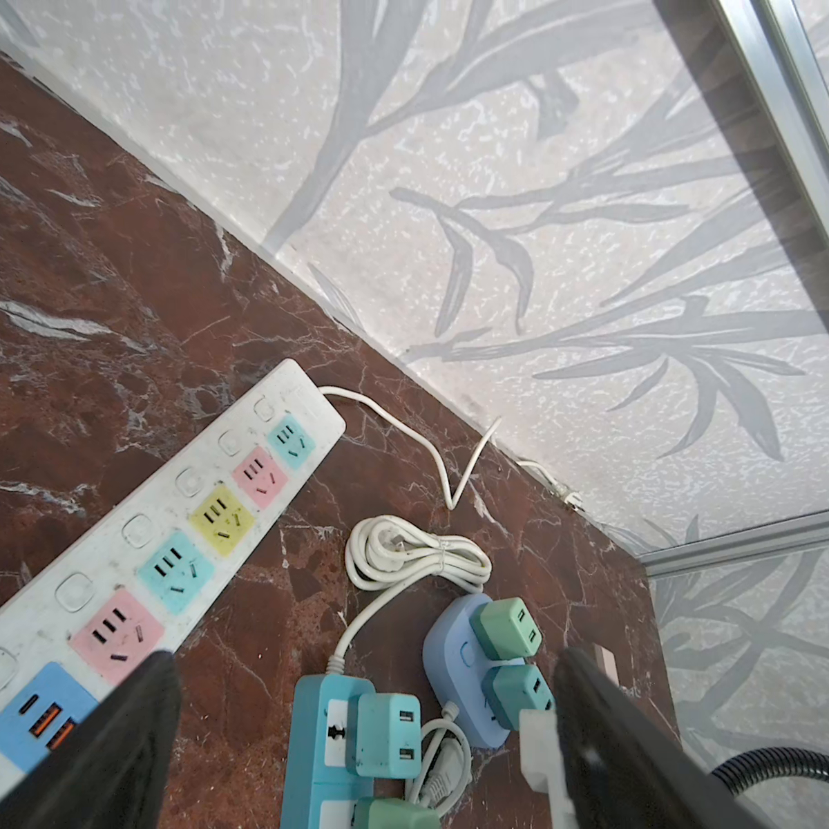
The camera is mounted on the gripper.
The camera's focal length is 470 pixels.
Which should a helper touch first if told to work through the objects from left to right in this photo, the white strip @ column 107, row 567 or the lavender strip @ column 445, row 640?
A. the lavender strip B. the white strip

B.

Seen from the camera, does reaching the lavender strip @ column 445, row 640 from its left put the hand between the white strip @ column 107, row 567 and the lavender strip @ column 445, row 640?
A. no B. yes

B.

